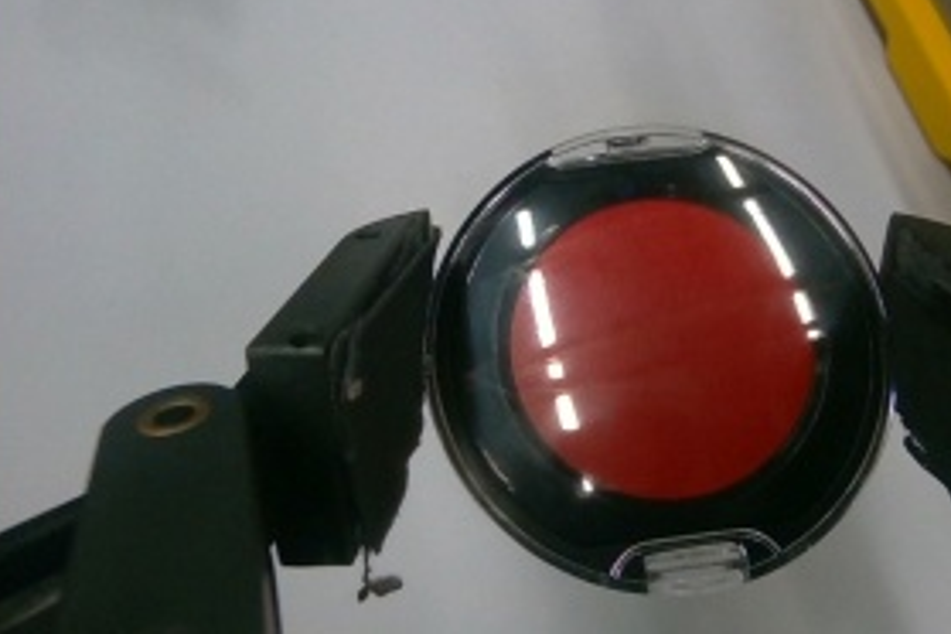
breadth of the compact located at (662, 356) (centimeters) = 5.1
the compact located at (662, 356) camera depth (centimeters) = 8.2
